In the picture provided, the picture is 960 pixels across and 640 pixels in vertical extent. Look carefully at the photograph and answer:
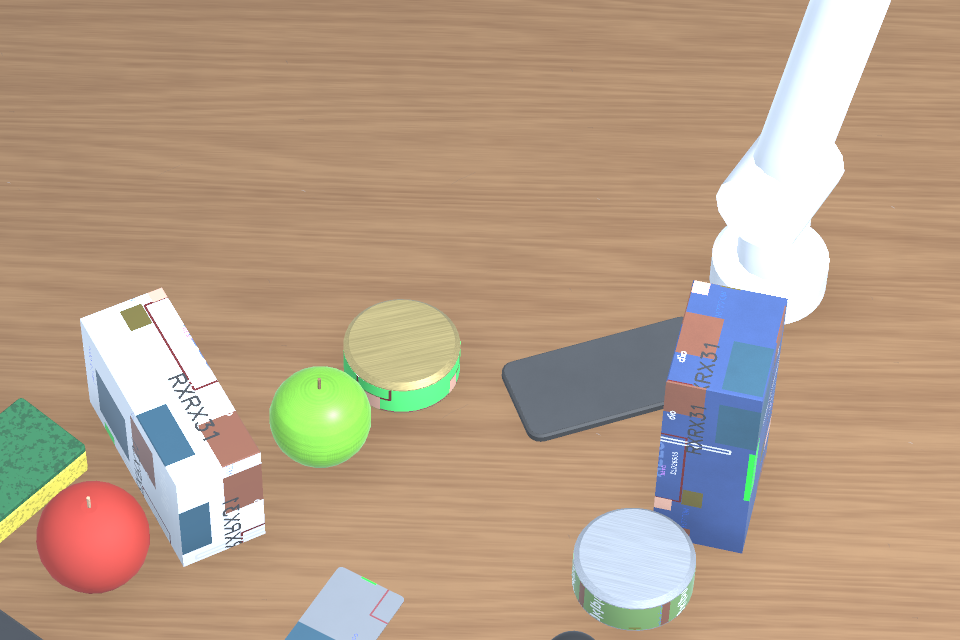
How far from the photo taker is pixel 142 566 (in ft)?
7.55

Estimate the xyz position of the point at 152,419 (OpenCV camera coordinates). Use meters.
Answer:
(-0.225, 0.068, 2.261)

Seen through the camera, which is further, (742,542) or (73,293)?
(73,293)

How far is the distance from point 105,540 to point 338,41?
1.822 feet

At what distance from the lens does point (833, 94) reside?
225.8 centimetres

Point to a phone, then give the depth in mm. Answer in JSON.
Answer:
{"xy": [593, 381], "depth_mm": 2401}

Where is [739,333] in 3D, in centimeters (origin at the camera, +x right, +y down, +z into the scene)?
(17.4, 0.9, 221.5)

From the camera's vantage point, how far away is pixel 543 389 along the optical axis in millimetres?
2395

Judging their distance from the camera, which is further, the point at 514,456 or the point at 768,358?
the point at 514,456

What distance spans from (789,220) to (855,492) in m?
0.20

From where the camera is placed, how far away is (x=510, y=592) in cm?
229.2

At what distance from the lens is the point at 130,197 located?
251.6cm

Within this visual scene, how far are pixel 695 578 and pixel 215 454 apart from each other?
34.8 cm

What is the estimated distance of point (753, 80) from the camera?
102.53 inches

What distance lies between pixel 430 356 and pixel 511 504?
0.13m

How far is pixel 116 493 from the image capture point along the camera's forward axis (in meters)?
2.26

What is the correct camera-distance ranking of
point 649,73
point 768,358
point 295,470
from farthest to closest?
point 649,73 > point 295,470 > point 768,358

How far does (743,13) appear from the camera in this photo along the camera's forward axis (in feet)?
8.70
